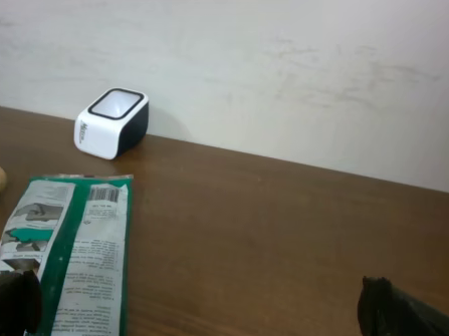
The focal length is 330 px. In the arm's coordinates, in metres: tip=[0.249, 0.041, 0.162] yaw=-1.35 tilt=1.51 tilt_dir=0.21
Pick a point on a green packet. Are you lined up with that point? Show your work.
Green packet: at (65, 235)
Where the gripper would land, going straight down: below the picture
Gap right in the picture ≈ -0.119 m
Gap up in the picture ≈ 0.201 m
Picture right, in the arm's axes = (cos(yaw), sin(yaw)) = (cos(-1.35), sin(-1.35)) = (0.219, -0.976)
Picture up, in the arm's axes = (-sin(yaw), cos(yaw)) = (0.976, 0.219)
Move = gap right * picture right + gap up * picture up = -0.119 * (0.219, -0.976) + 0.201 * (0.976, 0.219) = (0.170, 0.160) m
Goal = tip + move = (0.249, 0.041) + (0.170, 0.160) = (0.419, 0.201) m
Distance to move = sqrt(0.170^2 + 0.160^2) = 0.233 m
Lined up (within 0.02 m)? 0.233 >= 0.02, so no
